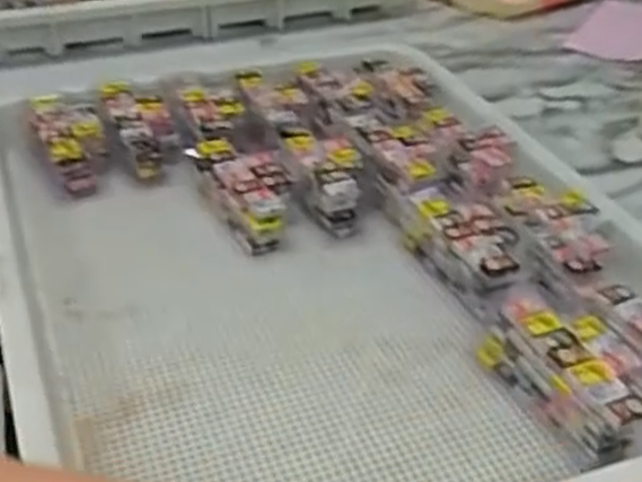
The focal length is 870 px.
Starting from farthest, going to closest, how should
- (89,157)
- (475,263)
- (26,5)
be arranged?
(26,5), (89,157), (475,263)

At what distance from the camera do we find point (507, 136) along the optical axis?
806mm

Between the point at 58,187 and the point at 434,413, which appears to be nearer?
the point at 434,413

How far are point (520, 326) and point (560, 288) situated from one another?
0.268 feet

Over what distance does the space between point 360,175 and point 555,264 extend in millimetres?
181

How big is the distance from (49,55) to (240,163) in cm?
45.0

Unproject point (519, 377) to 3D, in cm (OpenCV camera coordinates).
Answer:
(13.3, 9.2, 58.3)

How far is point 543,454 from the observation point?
556 mm

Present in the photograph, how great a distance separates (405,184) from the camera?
0.741 m

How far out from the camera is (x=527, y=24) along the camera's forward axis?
124.6 centimetres

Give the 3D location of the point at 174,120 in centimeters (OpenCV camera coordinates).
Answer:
(-14.3, -11.7, 84.2)

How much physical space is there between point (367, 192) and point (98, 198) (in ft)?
0.799

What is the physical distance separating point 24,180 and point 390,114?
0.356 m

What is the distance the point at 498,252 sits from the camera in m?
0.642

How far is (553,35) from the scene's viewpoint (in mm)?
1181

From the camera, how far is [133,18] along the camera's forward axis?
3.583 feet

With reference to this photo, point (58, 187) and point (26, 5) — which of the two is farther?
point (26, 5)

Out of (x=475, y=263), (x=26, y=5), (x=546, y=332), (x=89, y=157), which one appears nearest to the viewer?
(x=546, y=332)

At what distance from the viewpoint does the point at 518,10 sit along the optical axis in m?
1.287

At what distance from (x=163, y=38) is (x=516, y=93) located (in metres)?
0.455

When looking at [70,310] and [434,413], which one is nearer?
[434,413]

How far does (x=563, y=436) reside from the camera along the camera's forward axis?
0.545 meters

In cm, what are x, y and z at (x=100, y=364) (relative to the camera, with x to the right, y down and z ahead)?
(-15.8, 8.9, 61.6)
